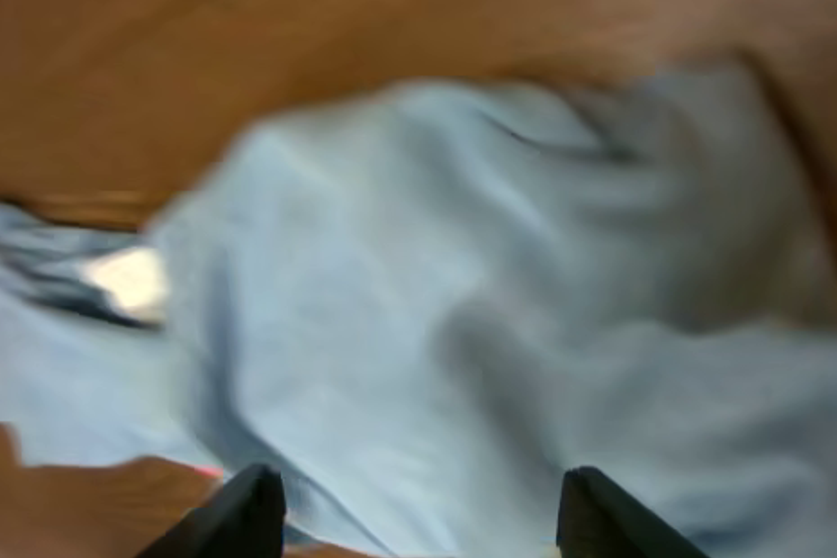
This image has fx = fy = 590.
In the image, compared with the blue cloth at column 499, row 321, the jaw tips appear lower.
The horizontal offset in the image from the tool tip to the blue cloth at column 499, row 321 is 0.8 in to the right.
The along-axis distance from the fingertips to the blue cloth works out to 2.7 in.
